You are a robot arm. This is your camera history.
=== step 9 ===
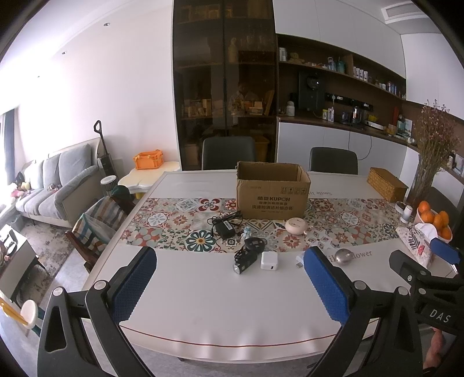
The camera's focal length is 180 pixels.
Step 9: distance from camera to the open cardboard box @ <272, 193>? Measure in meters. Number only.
0.537
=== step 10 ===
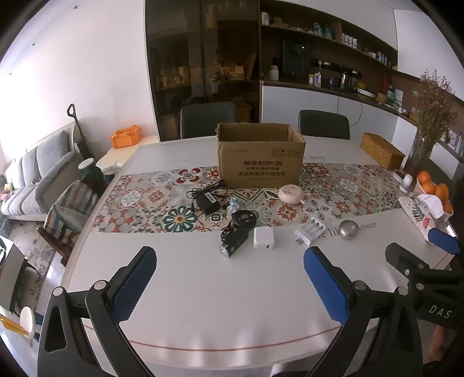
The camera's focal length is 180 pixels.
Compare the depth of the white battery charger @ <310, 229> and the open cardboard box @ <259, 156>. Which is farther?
open cardboard box
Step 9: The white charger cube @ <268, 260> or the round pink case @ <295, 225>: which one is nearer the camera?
white charger cube
